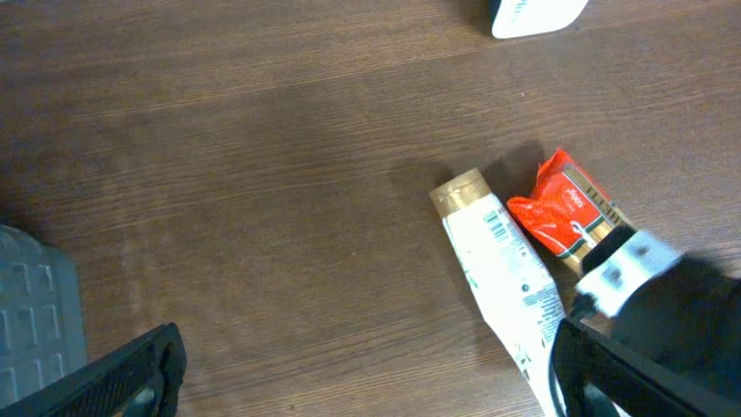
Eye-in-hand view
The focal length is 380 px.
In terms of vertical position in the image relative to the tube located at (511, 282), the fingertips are further down.
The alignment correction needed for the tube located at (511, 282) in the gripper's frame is 11.4 centimetres right and 11.5 centimetres down.
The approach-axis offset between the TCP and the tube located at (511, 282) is 17.8 centimetres.
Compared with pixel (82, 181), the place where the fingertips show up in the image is lower.
